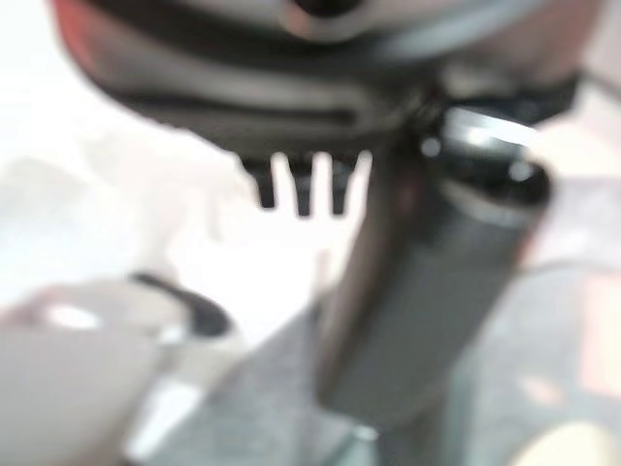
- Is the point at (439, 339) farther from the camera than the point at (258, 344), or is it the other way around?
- the point at (258, 344)
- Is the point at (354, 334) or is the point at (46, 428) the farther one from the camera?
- the point at (46, 428)
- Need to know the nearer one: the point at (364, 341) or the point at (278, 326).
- the point at (364, 341)
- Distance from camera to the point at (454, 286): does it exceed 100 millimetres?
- no
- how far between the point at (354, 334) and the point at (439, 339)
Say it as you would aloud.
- twenty-four millimetres
